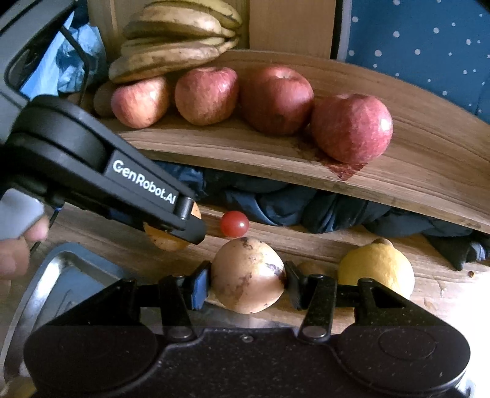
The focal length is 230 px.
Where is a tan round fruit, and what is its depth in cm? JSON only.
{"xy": [247, 270], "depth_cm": 11.8}
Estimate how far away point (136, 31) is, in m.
0.160
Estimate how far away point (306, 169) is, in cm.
17.2
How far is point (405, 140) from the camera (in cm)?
20.5
